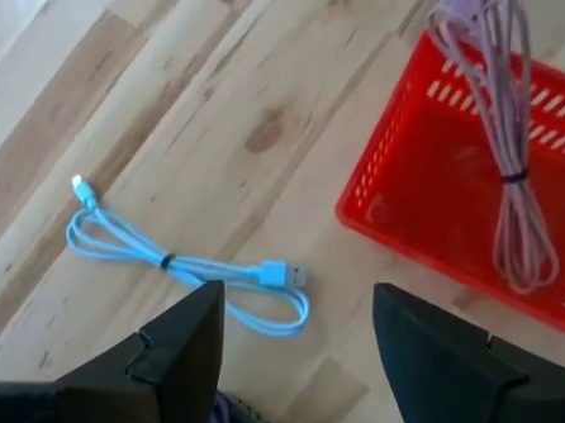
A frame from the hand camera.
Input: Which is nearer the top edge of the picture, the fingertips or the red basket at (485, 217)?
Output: the red basket at (485, 217)
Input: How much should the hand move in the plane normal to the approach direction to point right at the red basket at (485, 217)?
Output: 129 millimeters right, 22 millimeters down
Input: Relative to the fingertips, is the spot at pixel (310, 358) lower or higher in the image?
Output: lower
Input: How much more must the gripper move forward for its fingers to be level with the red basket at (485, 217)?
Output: about 144 millimeters
